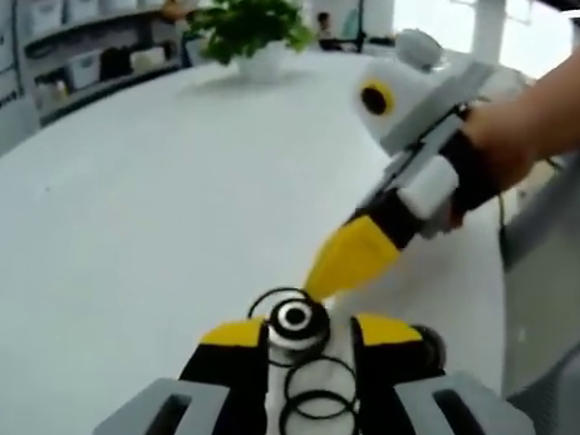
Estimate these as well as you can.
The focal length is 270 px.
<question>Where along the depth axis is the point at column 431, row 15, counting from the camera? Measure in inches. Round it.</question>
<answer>The depth of the point at column 431, row 15 is 124 in.</answer>
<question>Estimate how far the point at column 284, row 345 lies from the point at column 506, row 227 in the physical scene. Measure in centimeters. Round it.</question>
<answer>The point at column 284, row 345 lies at a distance from the point at column 506, row 227 of about 26 cm.</answer>
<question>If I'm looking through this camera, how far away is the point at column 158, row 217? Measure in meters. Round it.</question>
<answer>From the lens, the point at column 158, row 217 is about 0.26 m away.</answer>
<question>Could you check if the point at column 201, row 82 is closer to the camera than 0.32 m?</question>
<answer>nope</answer>
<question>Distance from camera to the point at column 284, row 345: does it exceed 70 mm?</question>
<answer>yep</answer>
